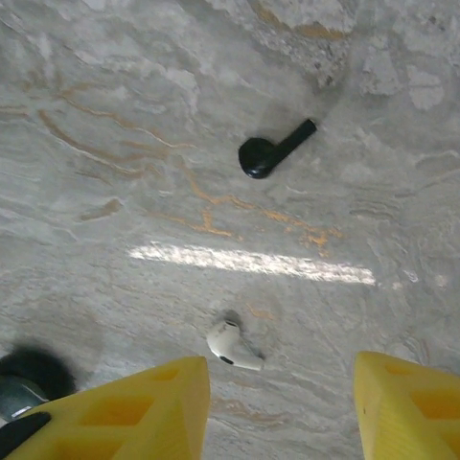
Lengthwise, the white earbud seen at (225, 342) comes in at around 2.7 cm.
